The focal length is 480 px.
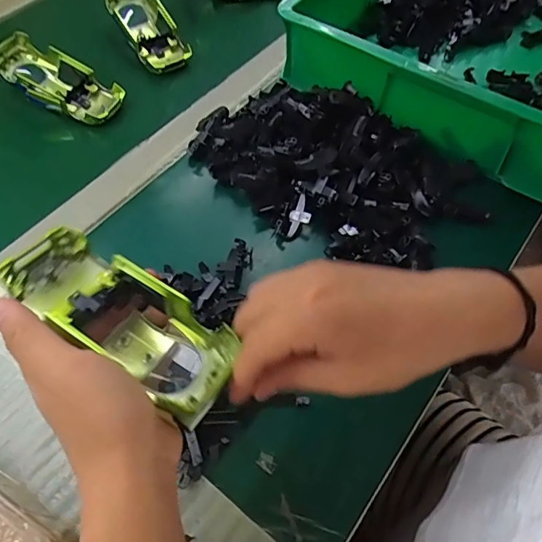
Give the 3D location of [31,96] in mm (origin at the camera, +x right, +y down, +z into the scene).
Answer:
(-238, -173, 477)

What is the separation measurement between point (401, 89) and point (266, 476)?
336 millimetres

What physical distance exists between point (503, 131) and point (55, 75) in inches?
17.39

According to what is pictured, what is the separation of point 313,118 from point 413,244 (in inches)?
5.58

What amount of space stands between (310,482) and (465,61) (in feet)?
1.582

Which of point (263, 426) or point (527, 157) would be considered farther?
point (527, 157)

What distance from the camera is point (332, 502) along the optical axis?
29.5 cm

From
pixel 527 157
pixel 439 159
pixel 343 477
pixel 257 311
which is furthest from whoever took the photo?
pixel 439 159

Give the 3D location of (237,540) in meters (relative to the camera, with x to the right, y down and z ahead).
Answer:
(-0.020, 0.160, 0.280)

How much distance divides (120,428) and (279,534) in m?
0.138

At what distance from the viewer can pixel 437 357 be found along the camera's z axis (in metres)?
0.235

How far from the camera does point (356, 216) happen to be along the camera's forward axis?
15.82 inches

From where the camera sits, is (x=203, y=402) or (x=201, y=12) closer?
(x=203, y=402)

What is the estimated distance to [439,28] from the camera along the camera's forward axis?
55.1 cm

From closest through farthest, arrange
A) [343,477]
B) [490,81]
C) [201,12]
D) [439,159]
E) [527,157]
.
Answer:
1. [343,477]
2. [527,157]
3. [439,159]
4. [490,81]
5. [201,12]

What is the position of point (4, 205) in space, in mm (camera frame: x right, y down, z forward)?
(-437, -108, 780)

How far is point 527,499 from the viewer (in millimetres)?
218

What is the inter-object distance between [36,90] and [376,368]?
0.434 m

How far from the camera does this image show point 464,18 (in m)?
0.551

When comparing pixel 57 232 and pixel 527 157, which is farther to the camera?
pixel 527 157

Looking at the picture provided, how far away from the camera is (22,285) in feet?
0.844

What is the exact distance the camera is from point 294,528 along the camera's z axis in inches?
11.22

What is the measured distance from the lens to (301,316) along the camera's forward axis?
0.221 m
